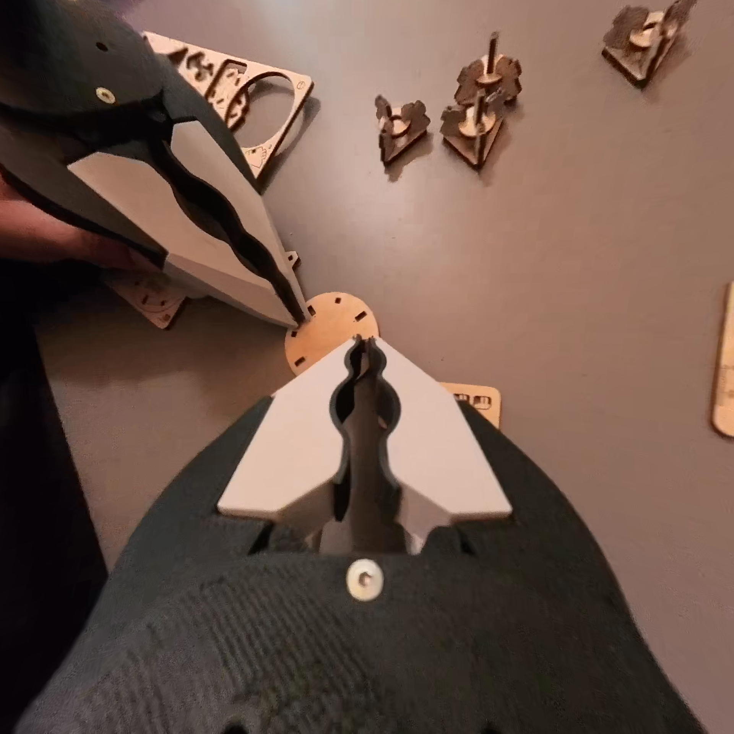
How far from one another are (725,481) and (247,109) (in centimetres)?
32.1

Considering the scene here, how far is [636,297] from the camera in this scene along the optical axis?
0.13 metres

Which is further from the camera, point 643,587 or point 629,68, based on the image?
point 629,68

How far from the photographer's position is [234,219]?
145 millimetres

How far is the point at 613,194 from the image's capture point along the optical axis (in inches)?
5.53

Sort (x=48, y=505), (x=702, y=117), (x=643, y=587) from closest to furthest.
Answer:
(x=643, y=587) < (x=702, y=117) < (x=48, y=505)

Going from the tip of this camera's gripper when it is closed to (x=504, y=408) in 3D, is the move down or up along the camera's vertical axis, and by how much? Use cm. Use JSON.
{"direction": "down", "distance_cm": 3.3}

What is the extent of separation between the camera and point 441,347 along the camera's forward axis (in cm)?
15.0

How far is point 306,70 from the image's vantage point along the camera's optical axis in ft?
0.67

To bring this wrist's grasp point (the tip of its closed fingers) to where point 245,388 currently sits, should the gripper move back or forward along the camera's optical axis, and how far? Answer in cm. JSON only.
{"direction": "forward", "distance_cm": 2.2}

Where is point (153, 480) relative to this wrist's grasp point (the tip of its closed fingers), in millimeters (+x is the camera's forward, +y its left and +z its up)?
(27, 125, -81)

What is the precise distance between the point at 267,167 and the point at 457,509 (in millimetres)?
223

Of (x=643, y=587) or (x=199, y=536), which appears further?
(x=643, y=587)

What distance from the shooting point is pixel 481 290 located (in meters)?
0.15

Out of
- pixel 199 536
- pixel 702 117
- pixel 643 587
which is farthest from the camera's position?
pixel 702 117

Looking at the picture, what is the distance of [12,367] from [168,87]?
8.32 inches

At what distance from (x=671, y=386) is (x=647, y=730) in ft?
0.42

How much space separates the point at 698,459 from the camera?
0.384 feet

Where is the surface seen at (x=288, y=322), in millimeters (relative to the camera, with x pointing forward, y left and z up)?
(161, 41, 23)

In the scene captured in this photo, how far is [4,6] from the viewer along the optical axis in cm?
10.6

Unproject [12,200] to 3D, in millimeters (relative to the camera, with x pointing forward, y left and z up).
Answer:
(141, 163, 76)

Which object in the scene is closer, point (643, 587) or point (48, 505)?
point (643, 587)

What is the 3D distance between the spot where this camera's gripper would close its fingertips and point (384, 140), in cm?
10.5

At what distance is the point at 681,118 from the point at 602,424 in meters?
0.14

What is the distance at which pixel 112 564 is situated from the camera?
0.18 meters

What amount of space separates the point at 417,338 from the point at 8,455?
0.24 m

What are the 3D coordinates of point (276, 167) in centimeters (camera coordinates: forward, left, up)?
(19.6, 5.7, 12.7)
